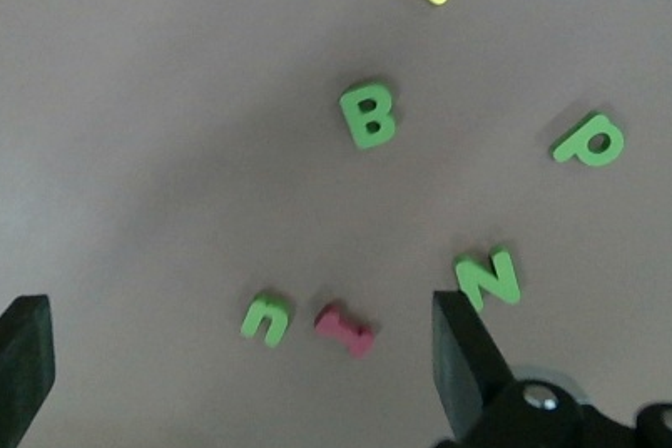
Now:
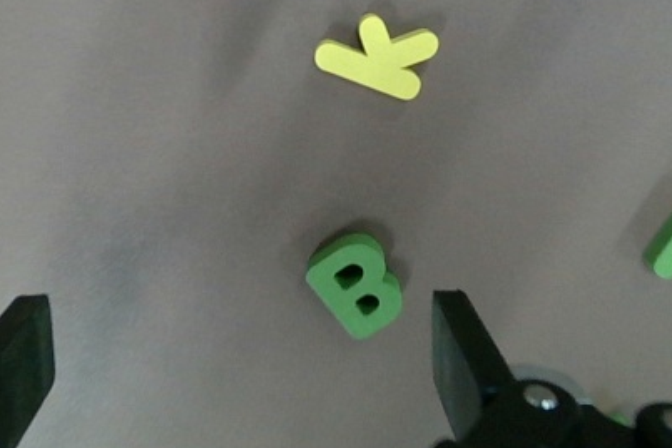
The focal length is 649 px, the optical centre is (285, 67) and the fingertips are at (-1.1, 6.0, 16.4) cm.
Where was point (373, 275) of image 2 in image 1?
[382, 110]
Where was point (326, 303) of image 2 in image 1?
[348, 121]
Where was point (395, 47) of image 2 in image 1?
out of view
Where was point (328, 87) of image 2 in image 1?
out of view
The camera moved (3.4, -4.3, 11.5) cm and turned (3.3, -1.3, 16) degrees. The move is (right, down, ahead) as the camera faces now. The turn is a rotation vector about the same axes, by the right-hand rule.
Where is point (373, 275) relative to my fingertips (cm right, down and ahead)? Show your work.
In image 1: (382, 110)
Lens distortion: small
Without the rotation = (382, 110) rotated by (-3.3, 1.3, -16) degrees = (411, 117)
Parallax in y = 117 - 275 = -158 px
Pixels from centre = 117 - 67 = 50 px
Depth = (focal length · move down - pixels from centre · move ahead) / parallax = (649 · (-4.3) - 50 · 11.5) / (-158) = (-2790.7 - 575) / (-158) = -3365.7 / (-158) = 21.3 cm
Right of the camera = (x - centre x) · depth / focal length = (373 - 285) · 21.3 / 649 = 2.9 cm
Down from the camera = (y - centre y) · depth / focal length = (275 - 67) · 21.3 / 649 = 6.8 cm
From the fingertips = (right, down, depth) - fingertips = (2.9, 6.8, 21.3) - (-1.1, 6.0, 16.4) = (4.0, 0.8, 4.9) cm
Between the fingers? no
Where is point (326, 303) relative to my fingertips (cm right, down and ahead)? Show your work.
In image 1: (348, 121)
Lens distortion: small
Without the rotation = (348, 121) rotated by (-3.3, 1.3, -16) degrees = (381, 137)
Parallax in y = 137 - 303 = -166 px
Pixels from centre = 137 - 67 = 70 px
Depth = (focal length · move down - pixels from centre · move ahead) / parallax = (649 · (-4.3) - 70 · 11.5) / (-166) = (-2790.7 - 805) / (-166) = -3595.7 / (-166) = 21.7 cm
Right of the camera = (x - centre x) · depth / focal length = (326 - 285) · 21.7 / 649 = 1.4 cm
Down from the camera = (y - centre y) · depth / focal length = (303 - 67) · 21.7 / 649 = 7.9 cm
From the fingertips = (right, down, depth) - fingertips = (1.4, 7.9, 21.7) - (-1.1, 6.0, 16.4) = (2.5, 1.9, 5.3) cm
Between the fingers? no
